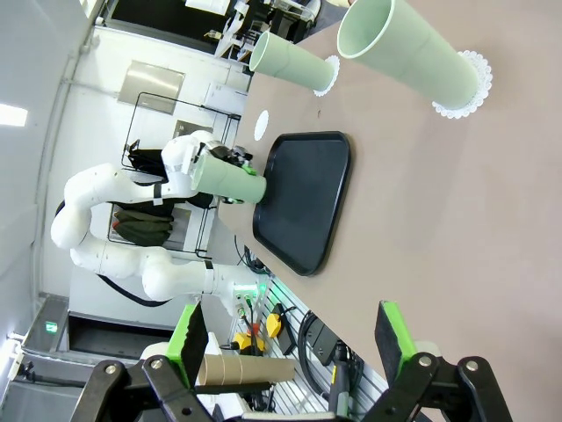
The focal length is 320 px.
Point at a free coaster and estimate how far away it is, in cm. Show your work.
Position in the image: (261, 124)
Edges: (256, 140), (266, 110)
Size in pixels = sqrt((266 - 256)**2 + (140 - 110)**2) = 32 px
Physical size ~ 9.7 cm
Distance from the camera = focal length * physical size / size in pixels = 320 * 9.7 / 32 = 97.0 cm
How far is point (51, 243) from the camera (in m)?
3.72
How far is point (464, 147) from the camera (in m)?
0.32
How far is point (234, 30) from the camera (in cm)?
274.1
